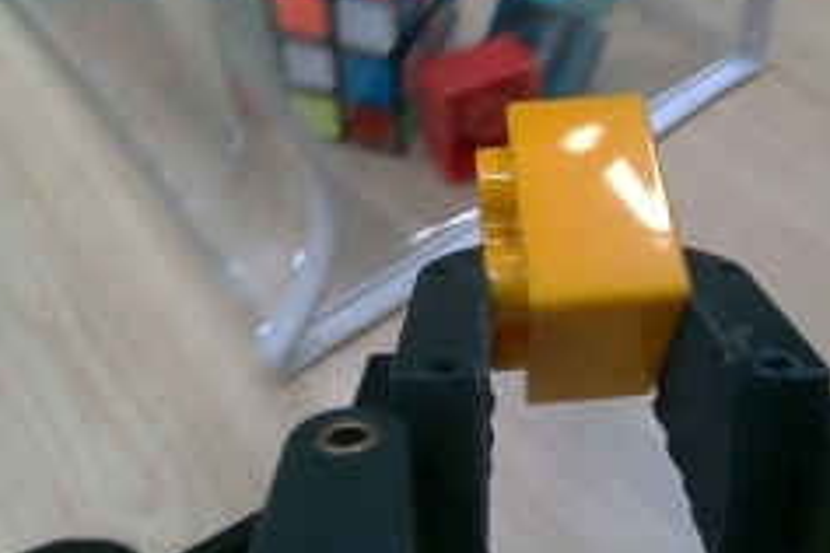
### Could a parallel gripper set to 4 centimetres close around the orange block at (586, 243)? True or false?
True.

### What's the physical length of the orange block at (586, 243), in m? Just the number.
0.043

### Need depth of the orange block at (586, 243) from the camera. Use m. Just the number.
0.094

